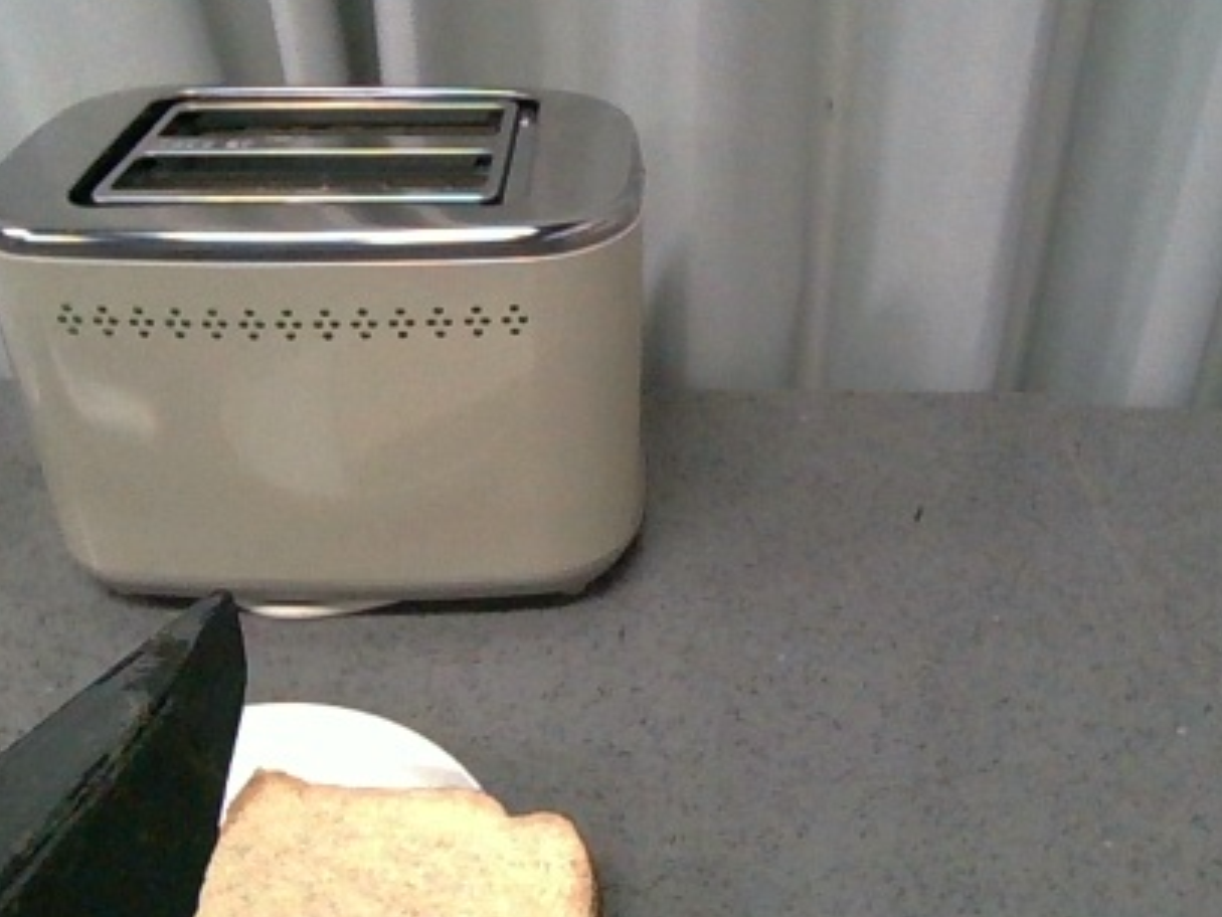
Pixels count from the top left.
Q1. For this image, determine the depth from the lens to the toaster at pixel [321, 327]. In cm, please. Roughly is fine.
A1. Around 43 centimetres

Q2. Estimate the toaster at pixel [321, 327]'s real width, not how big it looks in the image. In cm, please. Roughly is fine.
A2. Around 23 centimetres

